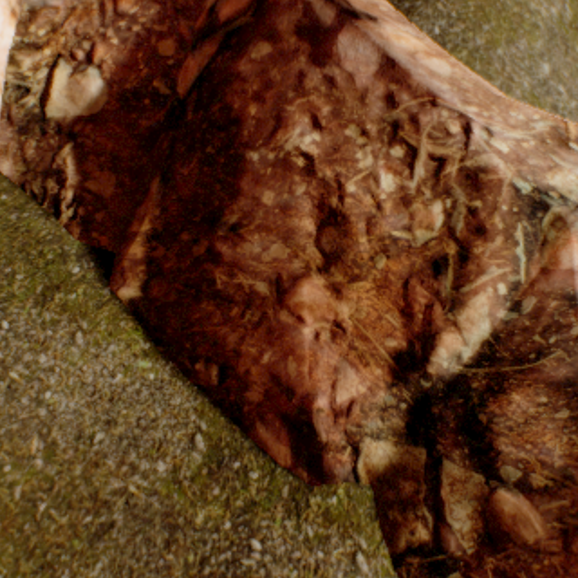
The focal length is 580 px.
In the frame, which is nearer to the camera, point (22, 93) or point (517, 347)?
point (517, 347)

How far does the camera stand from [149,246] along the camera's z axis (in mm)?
5374

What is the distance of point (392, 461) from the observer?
4.32m

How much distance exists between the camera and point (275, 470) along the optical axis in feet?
14.7

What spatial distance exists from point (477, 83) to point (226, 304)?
2.97 m

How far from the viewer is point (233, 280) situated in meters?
4.91

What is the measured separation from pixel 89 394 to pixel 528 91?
5.71 meters

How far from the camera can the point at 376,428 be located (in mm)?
4378

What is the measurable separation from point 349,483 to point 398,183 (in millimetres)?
2339

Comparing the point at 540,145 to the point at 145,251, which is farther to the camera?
the point at 145,251

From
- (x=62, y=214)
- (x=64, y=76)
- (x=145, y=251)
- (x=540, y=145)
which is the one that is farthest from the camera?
(x=64, y=76)

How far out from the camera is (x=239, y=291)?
4873 mm

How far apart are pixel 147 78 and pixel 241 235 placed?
8.98 ft

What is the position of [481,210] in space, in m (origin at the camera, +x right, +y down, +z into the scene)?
(1.54, -0.64, 4.51)

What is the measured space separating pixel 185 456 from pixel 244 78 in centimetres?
327

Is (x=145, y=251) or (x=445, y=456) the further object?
(x=145, y=251)

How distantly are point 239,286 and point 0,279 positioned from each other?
2.46 meters

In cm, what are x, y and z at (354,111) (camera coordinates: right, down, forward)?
(57, -152, 477)

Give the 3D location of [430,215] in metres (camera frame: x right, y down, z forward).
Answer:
(1.14, -0.60, 4.56)

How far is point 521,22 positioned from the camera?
689 cm

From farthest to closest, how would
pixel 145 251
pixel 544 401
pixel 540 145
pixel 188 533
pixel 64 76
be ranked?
pixel 64 76 > pixel 145 251 > pixel 540 145 > pixel 188 533 > pixel 544 401

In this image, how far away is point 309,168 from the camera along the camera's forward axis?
4.74 metres

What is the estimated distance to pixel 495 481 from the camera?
12.9 feet
